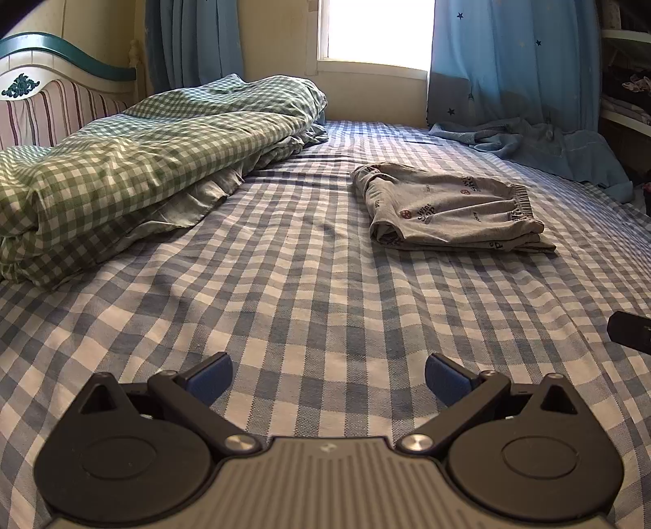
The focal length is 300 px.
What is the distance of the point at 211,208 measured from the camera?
0.417 m

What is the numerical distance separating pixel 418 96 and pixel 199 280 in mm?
1263

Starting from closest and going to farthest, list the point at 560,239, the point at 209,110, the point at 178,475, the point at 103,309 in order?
the point at 178,475 → the point at 103,309 → the point at 560,239 → the point at 209,110

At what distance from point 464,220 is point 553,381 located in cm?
32.7

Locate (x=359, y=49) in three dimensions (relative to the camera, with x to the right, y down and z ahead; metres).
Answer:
(0.139, -1.067, 1.074)

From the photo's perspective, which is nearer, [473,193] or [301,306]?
[301,306]

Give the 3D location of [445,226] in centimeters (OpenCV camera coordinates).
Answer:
(14.5, -7.0, 35.4)

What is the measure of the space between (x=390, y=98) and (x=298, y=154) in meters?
0.761

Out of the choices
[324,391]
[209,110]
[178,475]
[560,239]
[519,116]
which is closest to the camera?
[178,475]

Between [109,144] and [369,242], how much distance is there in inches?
14.76

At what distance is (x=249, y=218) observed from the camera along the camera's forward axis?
0.394 meters

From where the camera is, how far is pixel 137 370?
0.184m

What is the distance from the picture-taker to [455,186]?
1.413ft

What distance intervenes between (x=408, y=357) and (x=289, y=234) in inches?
8.38

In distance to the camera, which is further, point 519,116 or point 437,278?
point 519,116

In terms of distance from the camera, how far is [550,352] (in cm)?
20.4

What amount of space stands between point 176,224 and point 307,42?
3.759 feet

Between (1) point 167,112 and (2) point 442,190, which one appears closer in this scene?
(2) point 442,190

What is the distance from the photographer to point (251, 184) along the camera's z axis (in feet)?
1.649

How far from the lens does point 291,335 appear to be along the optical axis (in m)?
0.225

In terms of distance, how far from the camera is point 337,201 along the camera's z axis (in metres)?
0.446

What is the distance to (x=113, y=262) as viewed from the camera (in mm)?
288

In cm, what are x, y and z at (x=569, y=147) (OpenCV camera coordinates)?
(104.3, -58.1, 89.5)
